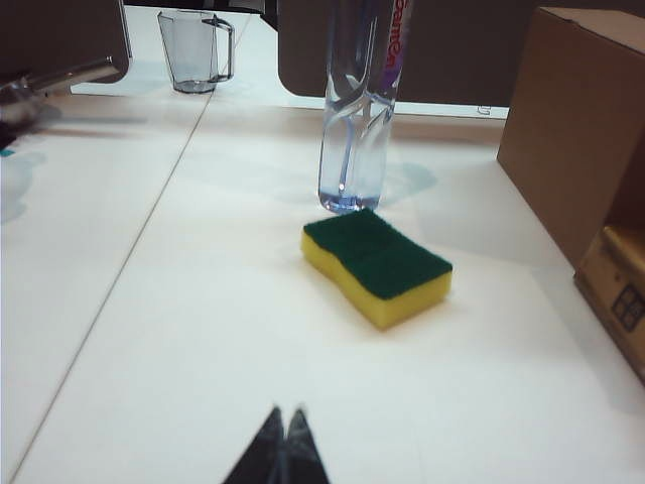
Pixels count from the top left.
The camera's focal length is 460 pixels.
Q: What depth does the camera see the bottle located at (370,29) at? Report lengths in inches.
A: 14 in
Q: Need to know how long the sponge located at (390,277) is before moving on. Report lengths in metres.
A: 0.11 m
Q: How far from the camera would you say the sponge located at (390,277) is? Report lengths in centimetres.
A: 32 cm
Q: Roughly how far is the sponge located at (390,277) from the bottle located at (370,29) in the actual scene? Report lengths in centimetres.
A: 19 cm
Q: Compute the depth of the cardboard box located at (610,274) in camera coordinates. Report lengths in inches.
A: 13 in
